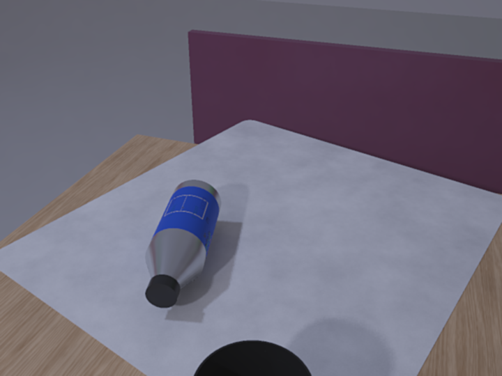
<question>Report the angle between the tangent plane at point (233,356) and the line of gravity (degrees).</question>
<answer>1</answer>
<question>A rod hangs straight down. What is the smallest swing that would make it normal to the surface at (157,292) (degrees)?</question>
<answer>90</answer>
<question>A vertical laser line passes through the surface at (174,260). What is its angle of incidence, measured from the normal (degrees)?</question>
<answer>33</answer>
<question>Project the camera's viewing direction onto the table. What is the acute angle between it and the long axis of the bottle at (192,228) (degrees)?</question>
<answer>6</answer>
